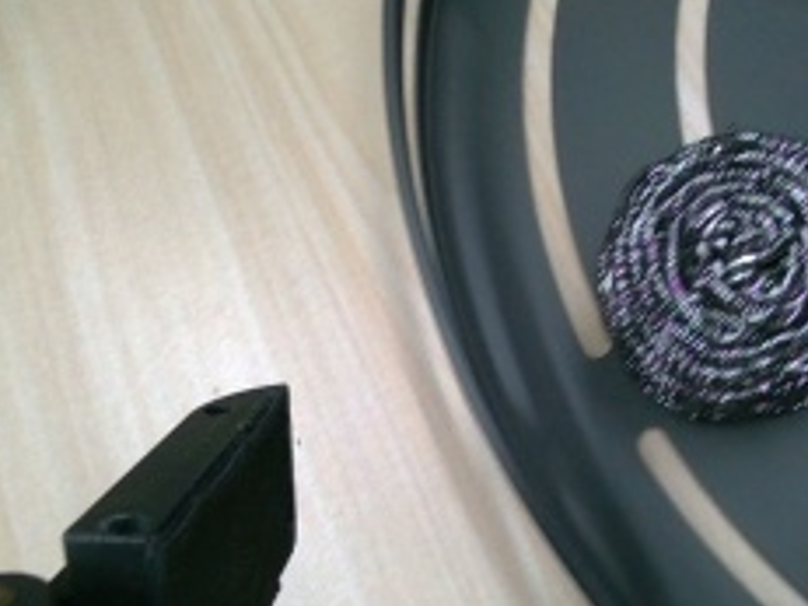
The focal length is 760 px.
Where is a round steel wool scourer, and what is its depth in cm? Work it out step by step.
Position in the image: (746, 288)
Edges: (748, 134), (748, 415)
Apparent span = 415 − 134 = 281 px
True span ≈ 5.7 cm
Distance from the camera = focal length × true span / apparent span = 760 × 5.7 / 281 = 15.4 cm
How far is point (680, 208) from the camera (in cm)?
15.3
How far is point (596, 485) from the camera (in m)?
0.179
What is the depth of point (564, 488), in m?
0.179
